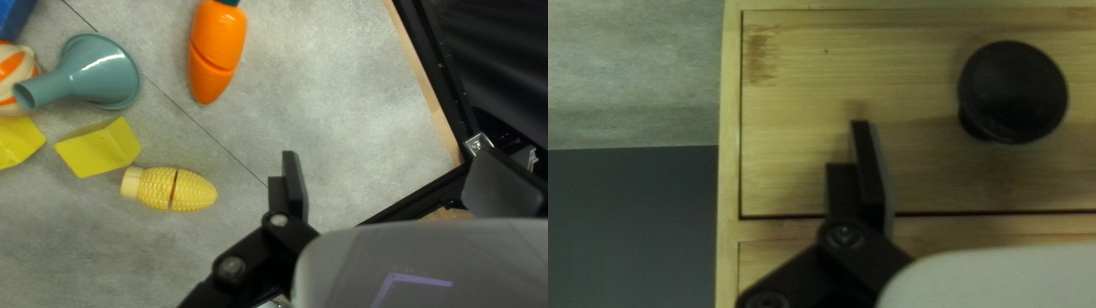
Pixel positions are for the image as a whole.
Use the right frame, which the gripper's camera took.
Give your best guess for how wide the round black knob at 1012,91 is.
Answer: 3.1 centimetres
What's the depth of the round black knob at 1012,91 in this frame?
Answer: 15.7 centimetres
